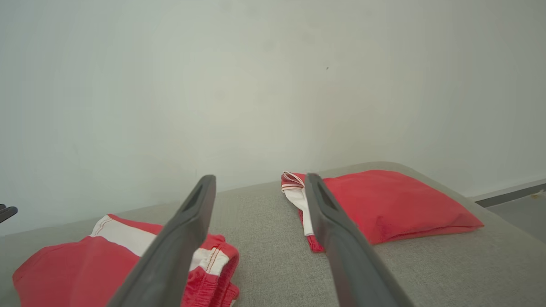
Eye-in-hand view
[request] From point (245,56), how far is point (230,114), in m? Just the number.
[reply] 0.141
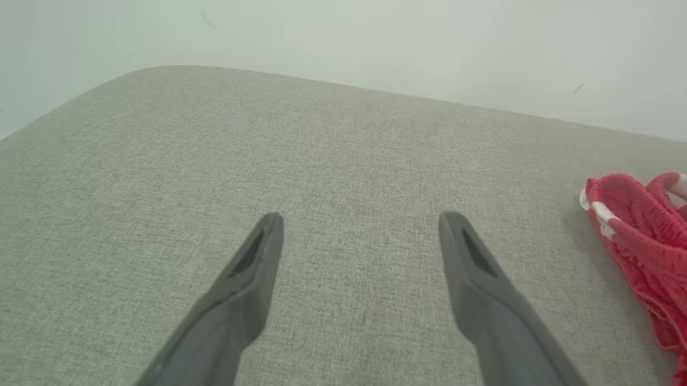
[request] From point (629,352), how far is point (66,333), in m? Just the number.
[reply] 0.283
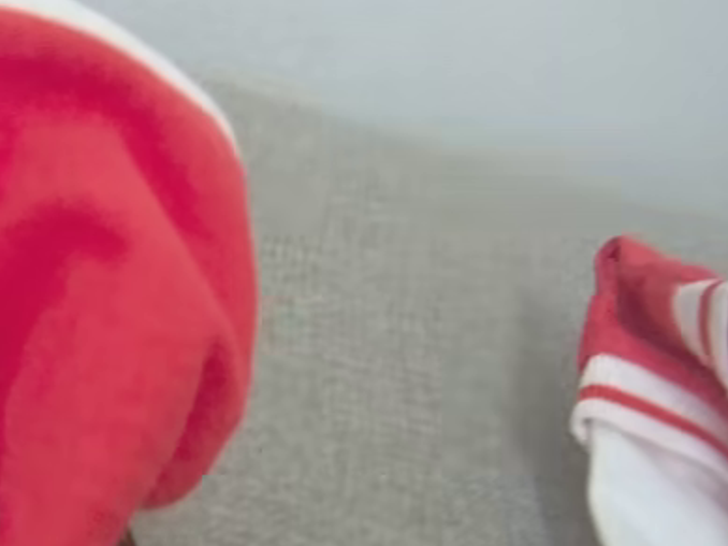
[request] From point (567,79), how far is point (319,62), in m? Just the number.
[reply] 0.100
